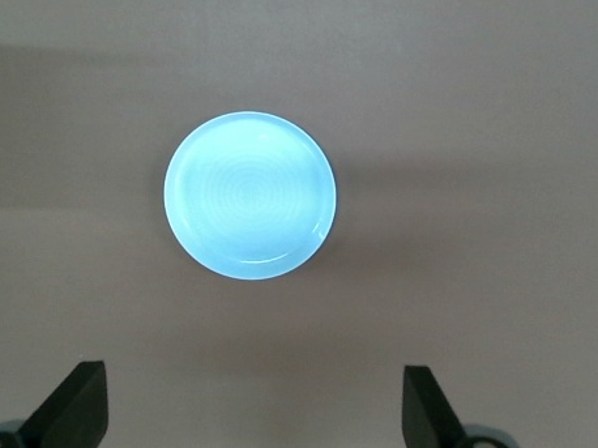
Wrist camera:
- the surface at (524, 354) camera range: 0.60 m.
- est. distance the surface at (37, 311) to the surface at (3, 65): 0.28 m.
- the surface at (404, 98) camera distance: 0.52 m.
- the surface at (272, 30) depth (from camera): 0.51 m.
